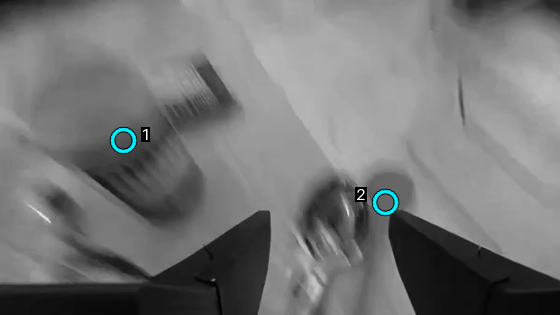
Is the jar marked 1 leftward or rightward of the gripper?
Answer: Left.
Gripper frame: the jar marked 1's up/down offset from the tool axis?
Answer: 1.8 centimeters up.
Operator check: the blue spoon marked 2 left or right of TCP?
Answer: Right.
